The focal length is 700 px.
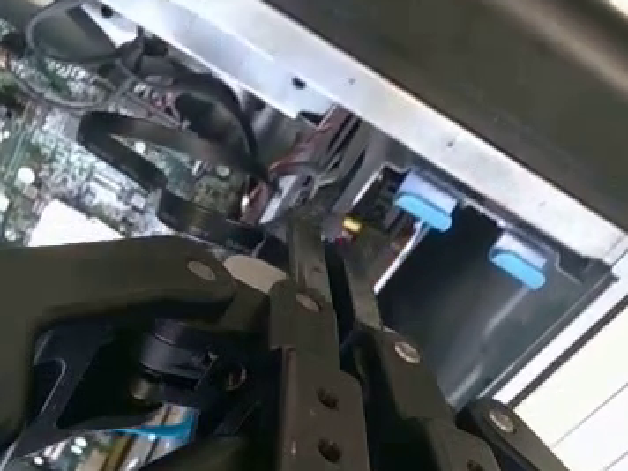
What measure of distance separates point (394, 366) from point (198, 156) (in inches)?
9.44

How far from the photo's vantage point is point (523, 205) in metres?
0.177

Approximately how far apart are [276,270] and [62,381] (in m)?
0.051

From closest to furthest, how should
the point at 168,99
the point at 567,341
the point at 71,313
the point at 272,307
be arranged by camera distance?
the point at 71,313 → the point at 272,307 → the point at 567,341 → the point at 168,99

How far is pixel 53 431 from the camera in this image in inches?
3.68

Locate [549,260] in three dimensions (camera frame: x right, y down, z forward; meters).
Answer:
(0.066, 0.007, 0.198)

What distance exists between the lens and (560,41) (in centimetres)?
16.0

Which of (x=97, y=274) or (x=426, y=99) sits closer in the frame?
(x=97, y=274)

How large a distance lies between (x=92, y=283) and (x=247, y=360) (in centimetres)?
3.0

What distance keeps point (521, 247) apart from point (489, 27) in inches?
2.54

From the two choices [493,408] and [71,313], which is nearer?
[71,313]

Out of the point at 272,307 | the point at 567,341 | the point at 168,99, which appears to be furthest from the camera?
the point at 168,99

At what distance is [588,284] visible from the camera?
0.647 feet

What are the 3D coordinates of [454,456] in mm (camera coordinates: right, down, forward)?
(19, 30, 94)

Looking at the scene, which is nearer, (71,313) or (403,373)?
(71,313)

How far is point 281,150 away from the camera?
0.333 meters

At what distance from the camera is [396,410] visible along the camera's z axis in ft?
0.358

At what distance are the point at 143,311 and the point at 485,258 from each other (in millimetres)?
198

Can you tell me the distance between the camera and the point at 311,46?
164 mm

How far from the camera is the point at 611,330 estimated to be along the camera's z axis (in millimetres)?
381

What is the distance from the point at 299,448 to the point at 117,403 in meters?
0.035

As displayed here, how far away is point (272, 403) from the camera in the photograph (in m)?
0.090

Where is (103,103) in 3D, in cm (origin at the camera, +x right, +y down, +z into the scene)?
(-10.0, -6.3, 33.4)
